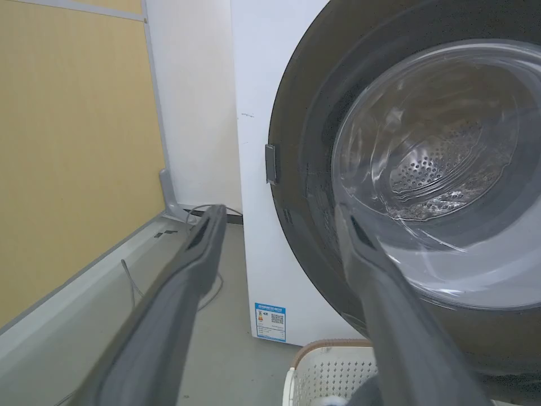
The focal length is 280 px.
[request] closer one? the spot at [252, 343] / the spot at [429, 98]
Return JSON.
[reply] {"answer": "spot at [429, 98]"}
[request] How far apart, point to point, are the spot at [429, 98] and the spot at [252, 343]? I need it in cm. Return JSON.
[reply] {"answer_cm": 64.0}
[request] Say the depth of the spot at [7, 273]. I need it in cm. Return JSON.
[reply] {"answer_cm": 64.6}
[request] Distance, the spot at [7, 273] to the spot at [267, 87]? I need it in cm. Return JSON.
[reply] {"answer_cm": 73.3}
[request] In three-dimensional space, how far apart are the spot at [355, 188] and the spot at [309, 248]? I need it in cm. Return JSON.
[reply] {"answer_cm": 12.7}
